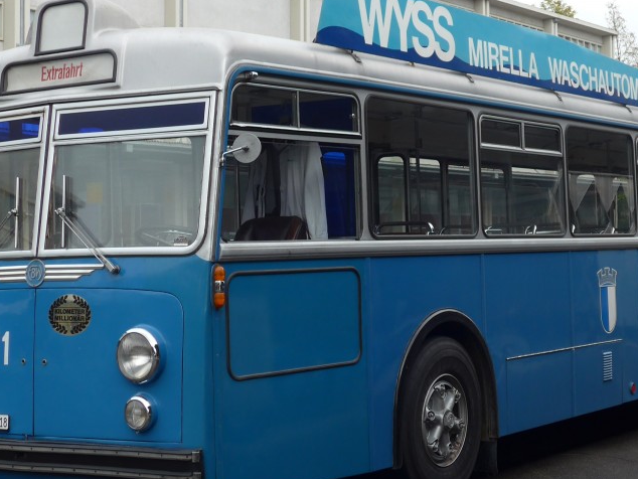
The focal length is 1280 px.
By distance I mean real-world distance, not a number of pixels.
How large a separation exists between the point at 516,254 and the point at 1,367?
371 centimetres

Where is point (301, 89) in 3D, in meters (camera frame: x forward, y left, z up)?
(7.18, 0.10, 0.84)

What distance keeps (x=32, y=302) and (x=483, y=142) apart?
10.9ft

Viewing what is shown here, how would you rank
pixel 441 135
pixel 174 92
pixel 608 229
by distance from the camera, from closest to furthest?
pixel 174 92 → pixel 441 135 → pixel 608 229

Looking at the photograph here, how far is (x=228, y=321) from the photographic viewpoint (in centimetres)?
654

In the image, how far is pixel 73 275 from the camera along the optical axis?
686 cm

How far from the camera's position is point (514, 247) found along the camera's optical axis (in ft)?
29.5

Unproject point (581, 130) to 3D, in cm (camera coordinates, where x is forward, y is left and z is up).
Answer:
(1003, -208, 86)

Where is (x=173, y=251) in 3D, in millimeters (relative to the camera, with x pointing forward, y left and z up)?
(6560, 734, -57)

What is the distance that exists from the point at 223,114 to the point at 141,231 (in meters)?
0.75

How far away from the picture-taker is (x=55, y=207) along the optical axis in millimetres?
7053

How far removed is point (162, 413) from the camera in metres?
6.47

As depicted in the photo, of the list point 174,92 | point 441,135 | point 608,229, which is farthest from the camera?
point 608,229

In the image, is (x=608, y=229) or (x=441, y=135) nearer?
(x=441, y=135)

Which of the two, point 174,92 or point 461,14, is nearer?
point 174,92

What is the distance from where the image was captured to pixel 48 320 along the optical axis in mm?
6916

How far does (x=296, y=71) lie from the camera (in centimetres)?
712

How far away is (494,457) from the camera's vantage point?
8.67 meters

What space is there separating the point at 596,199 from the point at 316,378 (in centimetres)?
397

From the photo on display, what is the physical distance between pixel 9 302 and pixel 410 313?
236 cm

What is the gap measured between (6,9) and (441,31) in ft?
90.3

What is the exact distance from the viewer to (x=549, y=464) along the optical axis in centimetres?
957

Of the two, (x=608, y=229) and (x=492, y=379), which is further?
(x=608, y=229)
